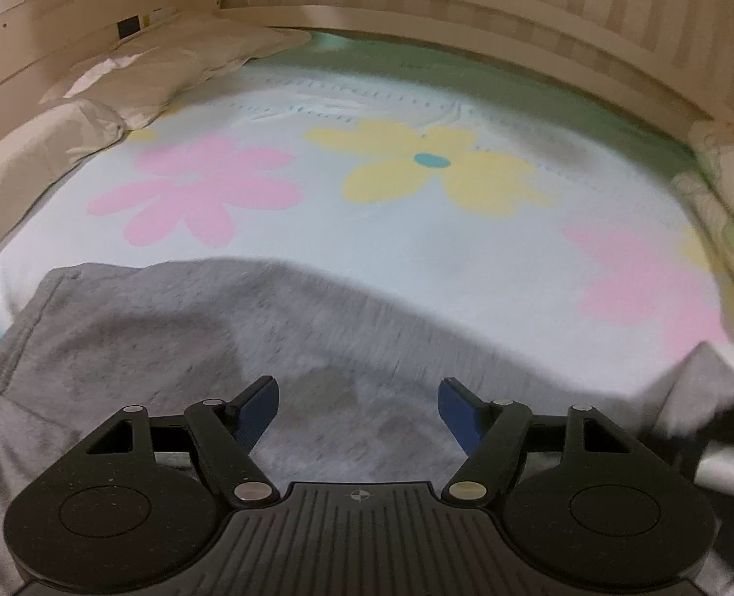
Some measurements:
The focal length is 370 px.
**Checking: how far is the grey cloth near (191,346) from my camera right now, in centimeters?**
25.0 centimeters

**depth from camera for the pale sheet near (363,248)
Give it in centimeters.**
36.2 centimeters

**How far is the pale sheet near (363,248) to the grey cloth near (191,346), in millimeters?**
190 millimeters

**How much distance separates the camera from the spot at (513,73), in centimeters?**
84.3 centimeters

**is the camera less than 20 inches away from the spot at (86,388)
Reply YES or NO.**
YES

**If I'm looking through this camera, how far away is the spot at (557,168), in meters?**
0.524 meters

